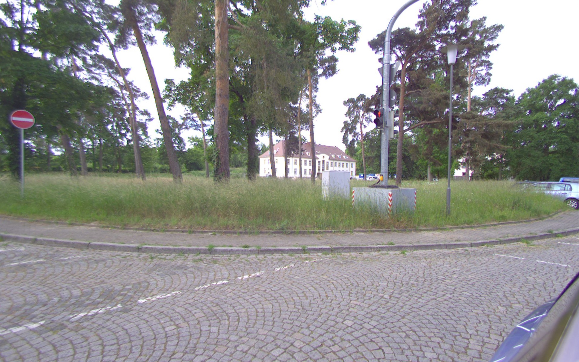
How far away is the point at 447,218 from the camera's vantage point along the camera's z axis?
906cm

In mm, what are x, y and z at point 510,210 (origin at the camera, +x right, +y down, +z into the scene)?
(7984, 1116, 10599)

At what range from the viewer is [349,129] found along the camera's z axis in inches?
2870

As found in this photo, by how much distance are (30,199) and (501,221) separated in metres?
15.2

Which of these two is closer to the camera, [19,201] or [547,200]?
[19,201]

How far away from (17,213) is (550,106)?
97.9m

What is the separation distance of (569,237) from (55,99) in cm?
1974

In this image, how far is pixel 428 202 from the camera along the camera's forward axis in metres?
9.90

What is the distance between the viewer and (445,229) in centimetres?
845

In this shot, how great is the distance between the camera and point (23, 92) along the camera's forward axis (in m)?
13.7

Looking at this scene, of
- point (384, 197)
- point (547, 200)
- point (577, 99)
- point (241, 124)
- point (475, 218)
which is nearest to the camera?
point (384, 197)

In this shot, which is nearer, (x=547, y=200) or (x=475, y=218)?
(x=475, y=218)

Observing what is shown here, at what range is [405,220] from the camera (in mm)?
8376

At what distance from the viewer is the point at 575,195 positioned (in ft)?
52.2

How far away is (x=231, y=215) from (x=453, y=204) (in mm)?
6738

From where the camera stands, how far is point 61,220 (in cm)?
830

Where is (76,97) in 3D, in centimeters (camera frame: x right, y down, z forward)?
(-940, -348, 1347)

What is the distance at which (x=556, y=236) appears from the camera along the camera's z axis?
27.2 feet

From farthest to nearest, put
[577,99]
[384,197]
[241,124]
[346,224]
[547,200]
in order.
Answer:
[577,99], [241,124], [547,200], [384,197], [346,224]

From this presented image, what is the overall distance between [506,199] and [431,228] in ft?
16.1

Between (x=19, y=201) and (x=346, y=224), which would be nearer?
(x=346, y=224)

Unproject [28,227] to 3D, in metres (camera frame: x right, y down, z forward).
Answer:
(-6.69, 1.24, 7.78)

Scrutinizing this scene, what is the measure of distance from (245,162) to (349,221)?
538 inches
